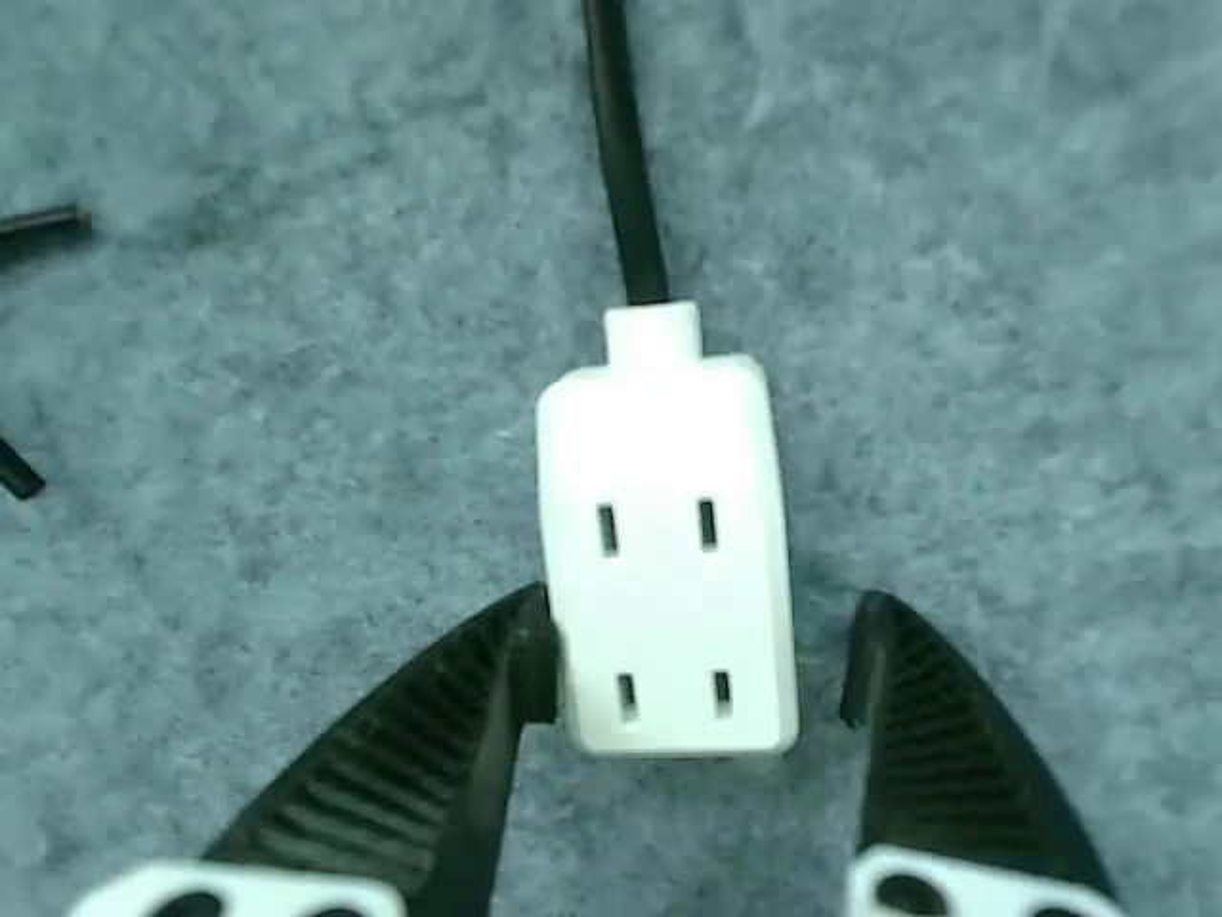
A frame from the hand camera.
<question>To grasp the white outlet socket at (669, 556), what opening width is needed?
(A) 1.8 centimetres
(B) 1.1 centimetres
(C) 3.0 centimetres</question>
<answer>C</answer>
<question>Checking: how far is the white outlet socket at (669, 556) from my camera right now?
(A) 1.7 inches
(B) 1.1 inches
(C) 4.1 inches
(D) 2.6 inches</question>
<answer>C</answer>
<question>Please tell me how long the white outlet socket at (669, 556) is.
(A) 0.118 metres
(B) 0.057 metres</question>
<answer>B</answer>
